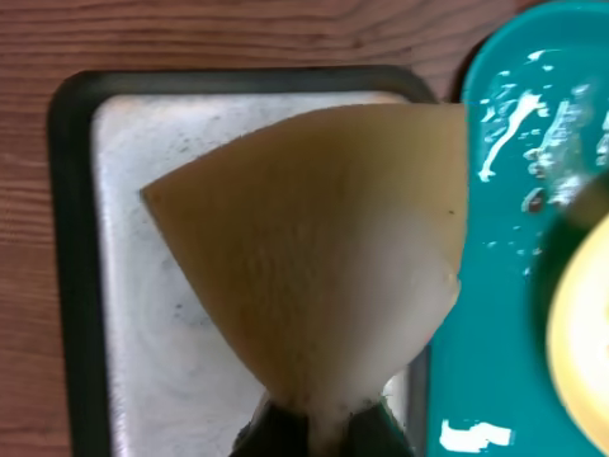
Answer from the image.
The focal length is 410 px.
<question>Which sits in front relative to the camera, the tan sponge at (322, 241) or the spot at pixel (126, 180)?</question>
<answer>the tan sponge at (322, 241)</answer>
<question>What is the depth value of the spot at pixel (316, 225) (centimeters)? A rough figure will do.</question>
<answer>7 centimeters</answer>
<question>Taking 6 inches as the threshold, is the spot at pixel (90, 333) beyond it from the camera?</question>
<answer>yes</answer>
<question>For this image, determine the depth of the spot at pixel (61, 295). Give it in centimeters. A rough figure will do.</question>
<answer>21 centimeters</answer>
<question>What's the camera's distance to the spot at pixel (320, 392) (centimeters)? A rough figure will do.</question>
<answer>7 centimeters</answer>
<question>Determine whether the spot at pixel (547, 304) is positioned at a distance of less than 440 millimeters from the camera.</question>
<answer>yes</answer>
